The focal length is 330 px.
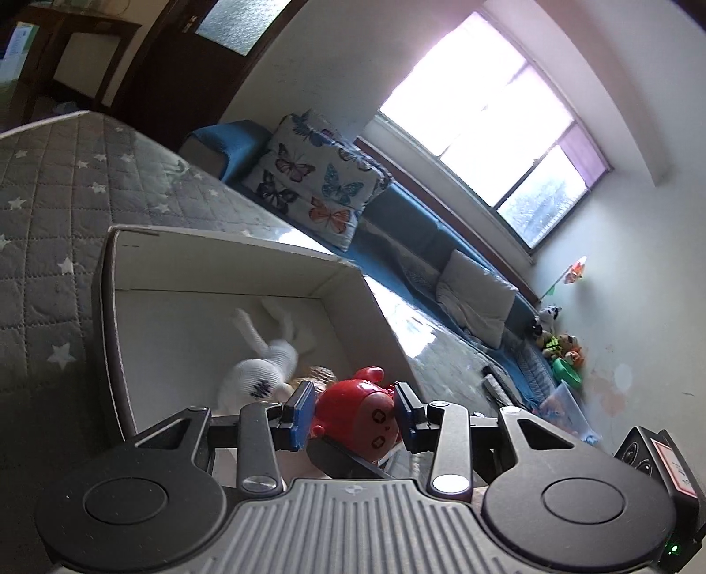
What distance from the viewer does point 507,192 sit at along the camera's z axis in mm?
2612

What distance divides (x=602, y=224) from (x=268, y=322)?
3.130 metres

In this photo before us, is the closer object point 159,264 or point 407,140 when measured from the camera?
point 159,264

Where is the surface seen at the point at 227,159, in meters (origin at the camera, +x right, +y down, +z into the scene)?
(-0.467, -0.553, 1.045)

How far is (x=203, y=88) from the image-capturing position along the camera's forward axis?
158.0 cm

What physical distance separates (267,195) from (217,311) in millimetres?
1282

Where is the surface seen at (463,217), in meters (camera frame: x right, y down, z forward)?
(0.901, -0.786, 2.579)

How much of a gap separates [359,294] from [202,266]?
18.8cm

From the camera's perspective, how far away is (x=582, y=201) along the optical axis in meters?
2.567

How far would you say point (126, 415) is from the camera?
0.116 m

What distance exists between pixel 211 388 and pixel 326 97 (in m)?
1.864

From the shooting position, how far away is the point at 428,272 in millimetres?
2026

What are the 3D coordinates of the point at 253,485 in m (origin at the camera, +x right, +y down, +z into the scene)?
(-0.022, 0.038, 0.062)

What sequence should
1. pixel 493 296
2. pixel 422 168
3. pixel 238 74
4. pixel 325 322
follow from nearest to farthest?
pixel 325 322
pixel 238 74
pixel 493 296
pixel 422 168

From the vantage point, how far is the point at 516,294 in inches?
88.58

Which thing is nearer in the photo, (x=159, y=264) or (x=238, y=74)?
(x=159, y=264)

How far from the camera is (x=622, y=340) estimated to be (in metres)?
1.741

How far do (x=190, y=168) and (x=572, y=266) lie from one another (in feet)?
8.987

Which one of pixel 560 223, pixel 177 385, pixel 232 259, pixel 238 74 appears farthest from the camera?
pixel 560 223

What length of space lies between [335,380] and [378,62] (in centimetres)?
191.2

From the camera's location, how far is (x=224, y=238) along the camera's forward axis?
22.8 cm

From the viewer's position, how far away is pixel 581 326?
6.912 feet

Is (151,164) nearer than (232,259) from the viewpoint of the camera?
No
